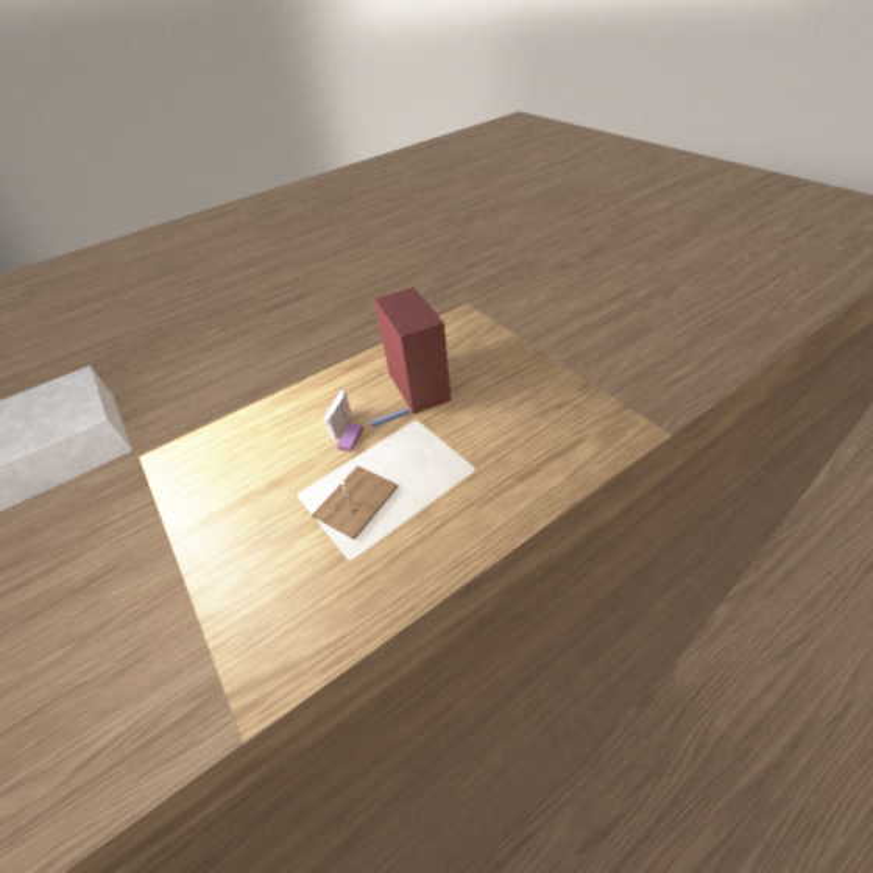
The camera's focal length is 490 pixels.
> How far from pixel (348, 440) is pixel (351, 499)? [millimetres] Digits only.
162
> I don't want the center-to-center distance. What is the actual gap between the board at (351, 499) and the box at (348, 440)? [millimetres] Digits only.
49
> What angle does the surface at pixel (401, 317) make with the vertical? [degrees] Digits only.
90
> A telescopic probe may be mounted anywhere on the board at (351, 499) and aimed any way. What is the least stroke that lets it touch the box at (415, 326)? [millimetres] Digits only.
193
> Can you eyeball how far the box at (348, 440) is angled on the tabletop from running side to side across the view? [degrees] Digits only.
75
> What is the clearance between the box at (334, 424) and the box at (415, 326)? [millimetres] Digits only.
130
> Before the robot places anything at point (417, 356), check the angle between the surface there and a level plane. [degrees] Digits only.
90
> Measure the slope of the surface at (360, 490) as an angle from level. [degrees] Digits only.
0
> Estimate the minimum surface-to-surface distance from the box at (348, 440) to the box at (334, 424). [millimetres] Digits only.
17
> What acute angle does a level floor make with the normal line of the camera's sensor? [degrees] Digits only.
46
